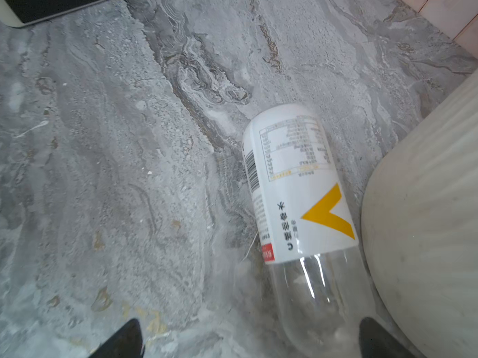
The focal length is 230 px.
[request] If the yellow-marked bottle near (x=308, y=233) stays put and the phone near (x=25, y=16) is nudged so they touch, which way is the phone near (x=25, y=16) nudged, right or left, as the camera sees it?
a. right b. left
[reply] a
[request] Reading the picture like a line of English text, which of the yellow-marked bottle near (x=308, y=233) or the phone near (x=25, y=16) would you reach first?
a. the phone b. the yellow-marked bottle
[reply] a
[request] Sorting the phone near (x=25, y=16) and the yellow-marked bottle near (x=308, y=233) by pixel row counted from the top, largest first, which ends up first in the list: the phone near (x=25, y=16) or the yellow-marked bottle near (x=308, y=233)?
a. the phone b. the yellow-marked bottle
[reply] b
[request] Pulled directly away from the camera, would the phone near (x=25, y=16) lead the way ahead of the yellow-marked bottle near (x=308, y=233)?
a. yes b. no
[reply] a
